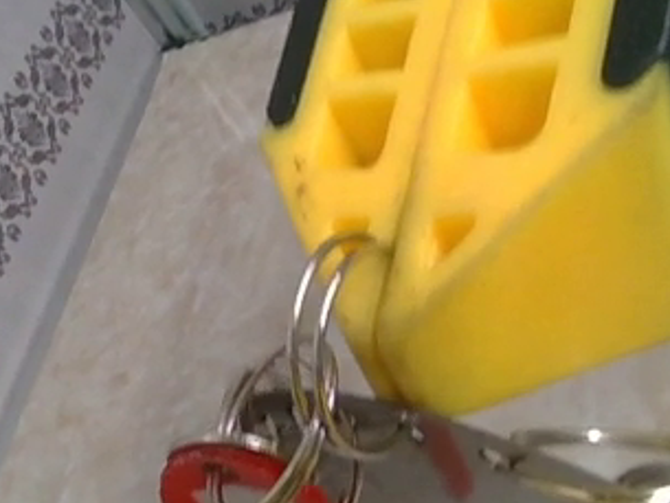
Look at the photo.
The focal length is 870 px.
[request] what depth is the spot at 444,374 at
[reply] 9.4 centimetres
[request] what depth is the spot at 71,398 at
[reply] 57.6 centimetres
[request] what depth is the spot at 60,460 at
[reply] 54.5 centimetres
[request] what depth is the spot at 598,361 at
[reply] 10.1 centimetres
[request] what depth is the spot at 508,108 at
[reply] 9.9 centimetres
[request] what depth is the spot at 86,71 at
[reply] 77.5 centimetres
